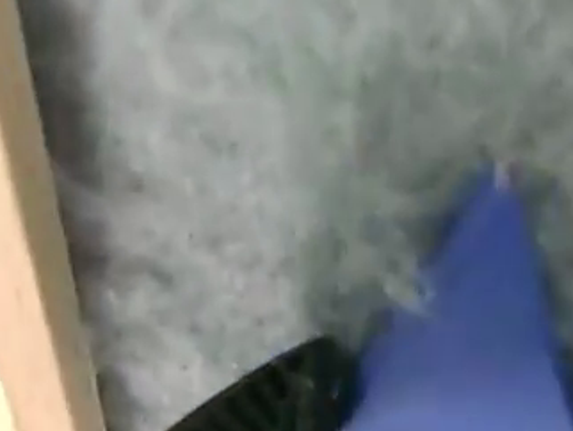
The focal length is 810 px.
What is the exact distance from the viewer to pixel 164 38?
0.298 feet

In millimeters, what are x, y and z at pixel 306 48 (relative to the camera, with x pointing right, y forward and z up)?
(2, 89, 18)

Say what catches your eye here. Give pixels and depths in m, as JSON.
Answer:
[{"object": "blue triangle", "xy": [468, 348], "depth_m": 0.110}]

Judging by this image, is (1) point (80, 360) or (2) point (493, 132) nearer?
(2) point (493, 132)

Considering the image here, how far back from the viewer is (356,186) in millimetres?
98

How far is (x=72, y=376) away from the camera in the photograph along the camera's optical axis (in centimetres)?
11.7

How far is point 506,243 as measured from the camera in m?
0.098

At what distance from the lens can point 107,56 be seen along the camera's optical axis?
0.094 meters

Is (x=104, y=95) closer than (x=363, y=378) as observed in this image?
Yes

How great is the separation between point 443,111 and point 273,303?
0.037 metres

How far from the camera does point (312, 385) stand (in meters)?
0.109

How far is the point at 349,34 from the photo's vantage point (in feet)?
0.284

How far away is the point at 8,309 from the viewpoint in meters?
0.107

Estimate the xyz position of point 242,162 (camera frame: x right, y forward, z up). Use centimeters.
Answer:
(-0.5, 9.9, 0.6)

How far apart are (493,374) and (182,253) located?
1.83 inches

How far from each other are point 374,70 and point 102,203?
0.040 metres

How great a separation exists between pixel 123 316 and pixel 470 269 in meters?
0.049

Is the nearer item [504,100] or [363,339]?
[504,100]
